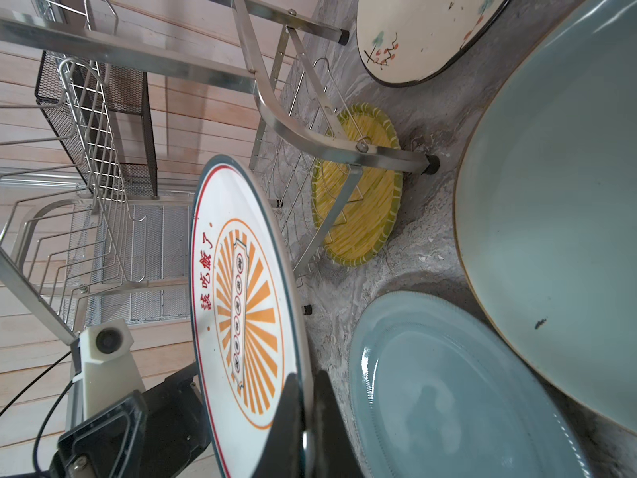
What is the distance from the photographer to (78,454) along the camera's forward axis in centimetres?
17.4

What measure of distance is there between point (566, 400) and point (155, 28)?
66.5cm

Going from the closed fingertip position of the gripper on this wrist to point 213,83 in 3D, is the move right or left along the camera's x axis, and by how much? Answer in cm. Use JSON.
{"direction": "left", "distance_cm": 7.4}

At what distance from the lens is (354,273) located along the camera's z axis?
0.353 metres

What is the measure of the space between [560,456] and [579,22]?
8.79 inches

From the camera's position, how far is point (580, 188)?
15.9cm

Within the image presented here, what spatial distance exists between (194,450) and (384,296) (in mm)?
212

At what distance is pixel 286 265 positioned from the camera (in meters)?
0.083

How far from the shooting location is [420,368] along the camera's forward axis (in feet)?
0.825

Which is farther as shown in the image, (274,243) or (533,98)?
(533,98)

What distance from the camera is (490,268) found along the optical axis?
20.2 centimetres

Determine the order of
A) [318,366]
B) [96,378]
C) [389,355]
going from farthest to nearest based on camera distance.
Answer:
[318,366] > [389,355] > [96,378]

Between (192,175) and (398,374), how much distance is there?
2.630 feet

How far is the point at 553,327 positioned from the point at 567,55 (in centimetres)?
15.0

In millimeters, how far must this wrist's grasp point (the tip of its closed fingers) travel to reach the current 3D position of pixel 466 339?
157

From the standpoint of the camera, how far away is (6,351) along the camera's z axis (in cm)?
58.5

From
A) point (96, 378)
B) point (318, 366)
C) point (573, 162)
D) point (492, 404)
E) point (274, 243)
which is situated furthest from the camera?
point (318, 366)

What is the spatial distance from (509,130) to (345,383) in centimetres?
33.3

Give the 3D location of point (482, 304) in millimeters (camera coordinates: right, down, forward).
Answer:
(112, 42, 192)

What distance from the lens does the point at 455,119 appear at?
8.93 inches

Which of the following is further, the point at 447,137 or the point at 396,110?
the point at 396,110

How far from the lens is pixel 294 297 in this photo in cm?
8.1

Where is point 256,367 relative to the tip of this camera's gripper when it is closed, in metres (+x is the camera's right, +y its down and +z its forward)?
(-0.026, 0.014, 0.043)

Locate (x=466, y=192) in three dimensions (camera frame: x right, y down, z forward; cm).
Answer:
(11.3, -3.4, 21.1)

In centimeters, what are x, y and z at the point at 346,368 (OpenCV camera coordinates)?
(3.7, 16.7, 37.5)

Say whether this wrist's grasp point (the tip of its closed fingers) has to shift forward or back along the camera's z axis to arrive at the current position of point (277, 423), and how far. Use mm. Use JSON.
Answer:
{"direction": "back", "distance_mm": 25}
